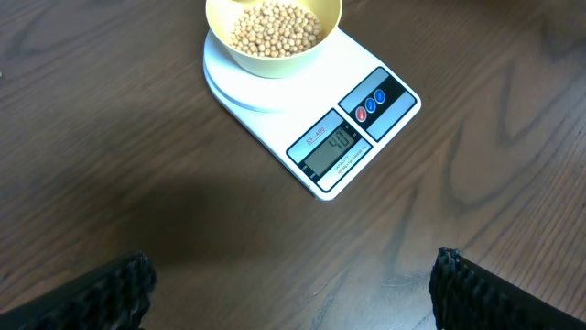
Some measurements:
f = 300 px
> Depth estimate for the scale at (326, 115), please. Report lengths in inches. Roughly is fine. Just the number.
11
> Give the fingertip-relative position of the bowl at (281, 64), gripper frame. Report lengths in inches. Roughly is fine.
0 left, 1 up and 8 forward
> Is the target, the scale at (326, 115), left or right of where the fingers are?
right
